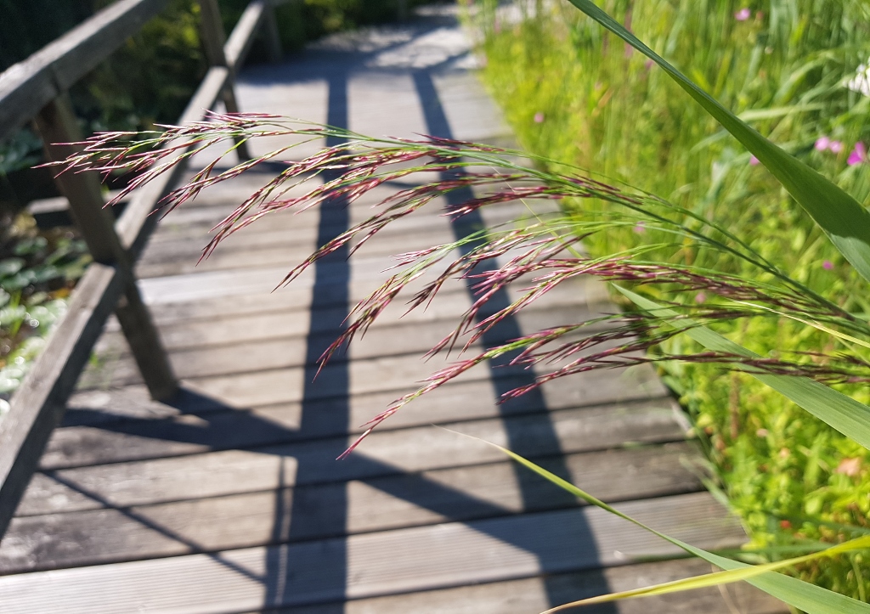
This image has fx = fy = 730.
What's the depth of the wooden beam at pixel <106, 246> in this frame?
Approximately 169.4 cm.
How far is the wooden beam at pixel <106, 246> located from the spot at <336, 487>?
~77.0 cm
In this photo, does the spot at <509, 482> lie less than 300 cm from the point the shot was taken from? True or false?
True.
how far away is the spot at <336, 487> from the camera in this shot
It's about 170.0 cm away.
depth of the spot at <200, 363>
That's 203.6 cm.
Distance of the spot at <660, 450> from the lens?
That's 174.1 cm.
